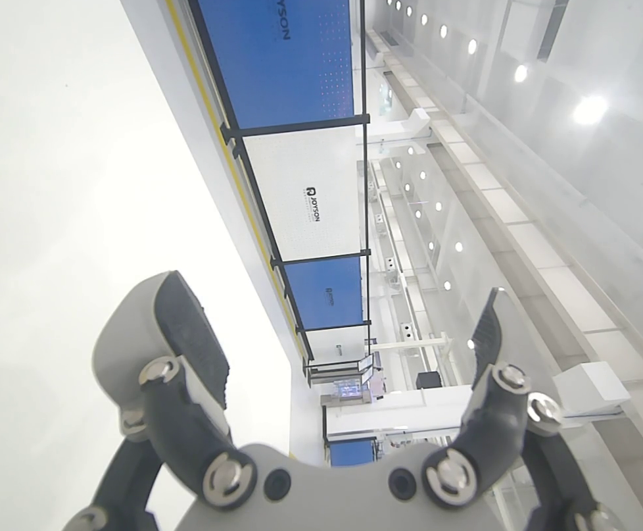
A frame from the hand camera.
<question>distance camera the point at <602, 47>
1: 139 centimetres
2: 202 centimetres
3: 295 centimetres</question>
<answer>3</answer>
<question>Please determine how far apart the point at <482, 264> and the point at <300, 201> are.
1: 614 centimetres
2: 380 centimetres
3: 235 centimetres</question>
<answer>2</answer>
<question>How much depth separates the point at <634, 397> from the point at <482, 264>?
1: 431 centimetres
2: 241 centimetres</question>
<answer>2</answer>
<question>Tell me the distance from the viewpoint to the point at <290, 302>.
1: 533 centimetres
2: 328 centimetres</question>
<answer>2</answer>
<question>How far into the scene is the point at <375, 198>, counting from the camera?
1: 1090 centimetres
2: 1578 centimetres
3: 752 centimetres</question>
<answer>3</answer>
<question>Looking at this photo, what's the depth of the point at <586, 75>?
1: 464 centimetres
2: 317 centimetres</question>
<answer>2</answer>
<question>What's the z-distance of the point at <300, 201> from the camera?
1: 29 centimetres
2: 119 centimetres
3: 244 centimetres
4: 58 centimetres</question>
<answer>3</answer>
